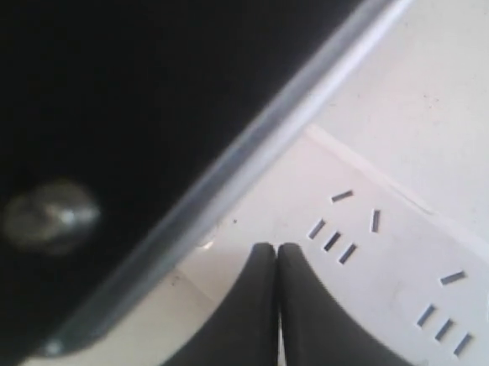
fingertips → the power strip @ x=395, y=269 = 63 mm
